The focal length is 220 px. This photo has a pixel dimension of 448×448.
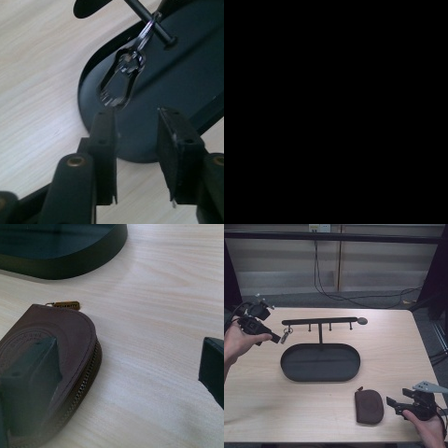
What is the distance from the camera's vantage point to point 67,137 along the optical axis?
0.271m

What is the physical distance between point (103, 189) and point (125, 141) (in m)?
0.196

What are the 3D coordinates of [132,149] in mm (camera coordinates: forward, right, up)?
(274, 26, -46)

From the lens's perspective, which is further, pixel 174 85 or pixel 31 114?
pixel 174 85

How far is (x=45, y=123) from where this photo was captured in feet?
0.889

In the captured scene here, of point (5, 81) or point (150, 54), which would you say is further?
point (150, 54)

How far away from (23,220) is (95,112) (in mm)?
217

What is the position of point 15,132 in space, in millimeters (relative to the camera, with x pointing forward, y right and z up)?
(266, -115, -24)

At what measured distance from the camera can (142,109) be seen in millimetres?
283

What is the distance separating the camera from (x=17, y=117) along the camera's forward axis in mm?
269

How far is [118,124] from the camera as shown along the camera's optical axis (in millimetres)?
277

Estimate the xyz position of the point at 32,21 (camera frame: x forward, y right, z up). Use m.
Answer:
(0.291, -0.103, 0.118)

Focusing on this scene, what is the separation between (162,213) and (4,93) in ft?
0.785

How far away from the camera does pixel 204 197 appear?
72 millimetres

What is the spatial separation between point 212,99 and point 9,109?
0.846 ft

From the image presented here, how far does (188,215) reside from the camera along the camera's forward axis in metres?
0.268

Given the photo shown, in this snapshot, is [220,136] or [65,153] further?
[220,136]

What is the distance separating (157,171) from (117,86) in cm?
11.8

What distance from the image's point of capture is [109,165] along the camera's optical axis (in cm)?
7.9

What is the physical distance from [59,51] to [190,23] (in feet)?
0.604

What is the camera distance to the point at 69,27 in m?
0.294
